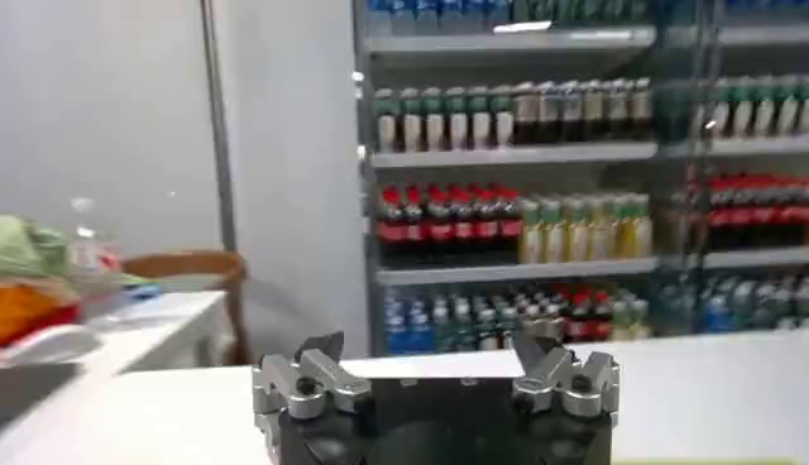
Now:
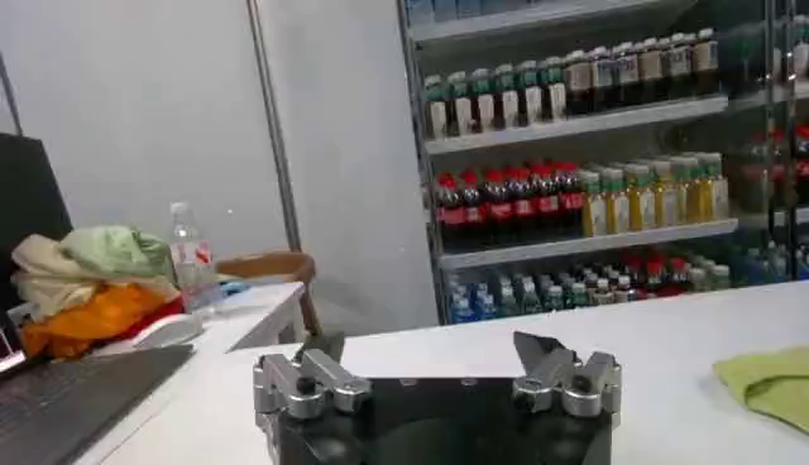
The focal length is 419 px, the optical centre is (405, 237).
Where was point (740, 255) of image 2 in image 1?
[656, 292]
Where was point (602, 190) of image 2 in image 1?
[539, 219]
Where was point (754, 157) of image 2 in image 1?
[675, 202]
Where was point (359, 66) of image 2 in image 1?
[313, 67]
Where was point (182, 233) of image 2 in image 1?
[86, 232]
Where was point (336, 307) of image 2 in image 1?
[268, 313]
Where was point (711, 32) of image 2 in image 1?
[648, 82]
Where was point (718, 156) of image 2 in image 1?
[646, 198]
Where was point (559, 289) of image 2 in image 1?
[491, 313]
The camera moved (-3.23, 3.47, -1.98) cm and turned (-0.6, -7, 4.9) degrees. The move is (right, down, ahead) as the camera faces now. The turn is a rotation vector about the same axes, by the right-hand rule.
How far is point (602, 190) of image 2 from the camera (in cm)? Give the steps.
In image 1: (539, 219)
Lens distortion: small
With the camera's turn undone = (539, 219) rotated by (0.6, 7, -4.9) degrees = (596, 199)
Disparity in y = 199 - 190 = 9 px, too small to triangulate
Depth by eye ~ 129.7 cm
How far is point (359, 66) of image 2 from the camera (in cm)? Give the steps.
In image 1: (313, 67)
Lens distortion: small
With the camera's turn undone = (313, 67) rotated by (0.6, 7, -4.9) degrees = (351, 72)
Disparity in x = 351 - 359 = -8 px, too small to triangulate
Depth by eye ~ 177.8 cm
